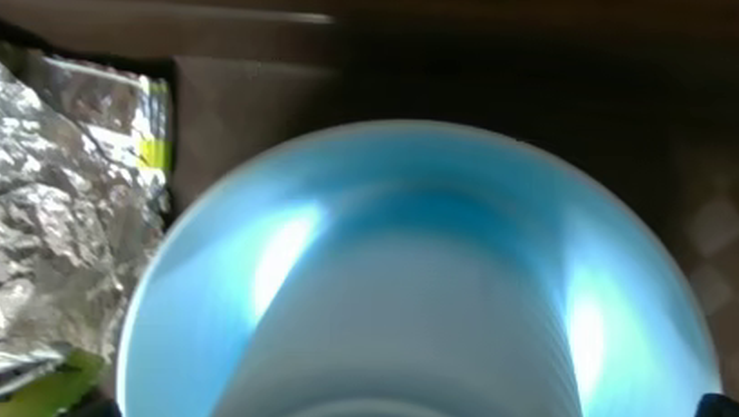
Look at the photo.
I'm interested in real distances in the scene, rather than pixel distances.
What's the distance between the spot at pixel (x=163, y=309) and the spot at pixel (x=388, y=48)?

82 mm

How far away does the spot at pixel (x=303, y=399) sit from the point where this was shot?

75 mm

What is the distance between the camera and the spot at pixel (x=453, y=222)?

106 mm

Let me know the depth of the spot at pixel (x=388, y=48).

150 mm

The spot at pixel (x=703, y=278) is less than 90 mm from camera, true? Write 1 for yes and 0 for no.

0

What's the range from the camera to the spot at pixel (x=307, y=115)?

156 mm

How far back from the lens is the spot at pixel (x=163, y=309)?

119 mm

